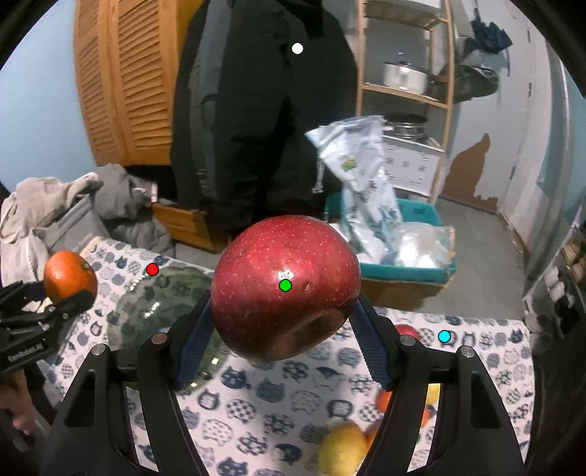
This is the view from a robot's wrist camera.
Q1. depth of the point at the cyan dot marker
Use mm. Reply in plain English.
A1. It's about 295mm away.

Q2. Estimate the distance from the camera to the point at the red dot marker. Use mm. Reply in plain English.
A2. Looks like 440mm.

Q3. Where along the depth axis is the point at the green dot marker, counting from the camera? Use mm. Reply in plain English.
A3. About 82mm from the camera.

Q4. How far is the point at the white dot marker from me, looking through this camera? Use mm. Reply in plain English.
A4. Roughly 407mm from the viewpoint.

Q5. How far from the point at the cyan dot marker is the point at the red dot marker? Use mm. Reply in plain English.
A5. Around 601mm, point to point.

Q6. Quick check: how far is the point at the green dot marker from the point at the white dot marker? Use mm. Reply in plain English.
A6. About 575mm apart.

